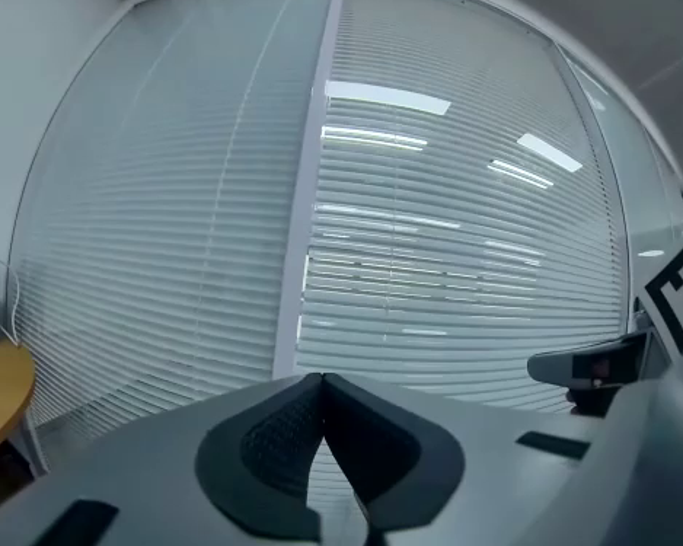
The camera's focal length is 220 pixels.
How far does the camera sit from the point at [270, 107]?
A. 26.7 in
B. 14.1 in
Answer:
B
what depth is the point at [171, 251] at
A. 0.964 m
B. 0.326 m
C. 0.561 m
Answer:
B
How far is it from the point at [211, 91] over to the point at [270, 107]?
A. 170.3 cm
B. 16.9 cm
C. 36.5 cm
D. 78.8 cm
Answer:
B
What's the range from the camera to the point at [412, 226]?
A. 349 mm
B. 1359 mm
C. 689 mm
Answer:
A
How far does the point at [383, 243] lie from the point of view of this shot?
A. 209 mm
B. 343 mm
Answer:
B
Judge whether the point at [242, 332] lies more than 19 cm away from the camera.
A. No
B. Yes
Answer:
B
